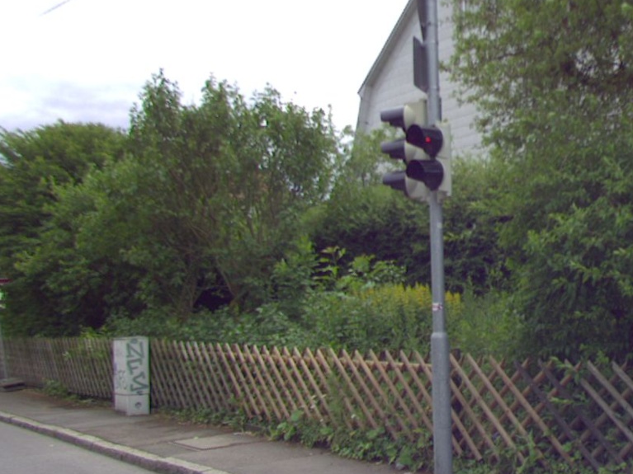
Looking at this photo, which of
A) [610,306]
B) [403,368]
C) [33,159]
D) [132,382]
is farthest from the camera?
[33,159]

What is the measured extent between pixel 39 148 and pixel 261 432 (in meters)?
10.4

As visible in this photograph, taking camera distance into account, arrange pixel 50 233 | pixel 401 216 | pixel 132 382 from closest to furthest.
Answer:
pixel 132 382, pixel 401 216, pixel 50 233

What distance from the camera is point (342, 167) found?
1536cm

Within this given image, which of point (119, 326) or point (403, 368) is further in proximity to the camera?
point (119, 326)

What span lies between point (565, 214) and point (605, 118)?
1366 mm

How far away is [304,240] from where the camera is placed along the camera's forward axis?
42.9 ft

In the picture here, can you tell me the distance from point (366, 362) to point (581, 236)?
2.83 meters

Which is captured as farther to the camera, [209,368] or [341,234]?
[341,234]

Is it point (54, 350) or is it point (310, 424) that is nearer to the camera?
point (310, 424)

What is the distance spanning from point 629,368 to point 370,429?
2973mm

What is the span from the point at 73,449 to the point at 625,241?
23.8 feet

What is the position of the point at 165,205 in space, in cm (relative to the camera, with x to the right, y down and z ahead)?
(-237, -47, 1413)

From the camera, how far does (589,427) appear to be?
6322 mm

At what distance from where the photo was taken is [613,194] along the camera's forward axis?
6428mm

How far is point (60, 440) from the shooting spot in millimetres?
11196

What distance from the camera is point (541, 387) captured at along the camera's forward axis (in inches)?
278

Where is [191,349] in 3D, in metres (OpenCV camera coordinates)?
(-1.65, 1.50, 11.57)

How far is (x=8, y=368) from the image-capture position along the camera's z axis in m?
19.0

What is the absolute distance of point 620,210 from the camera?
238 inches

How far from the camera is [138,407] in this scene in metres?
12.5

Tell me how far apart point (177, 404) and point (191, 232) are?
3.16m

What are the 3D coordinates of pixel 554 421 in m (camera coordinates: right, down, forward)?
(1.99, 1.51, 6.65)
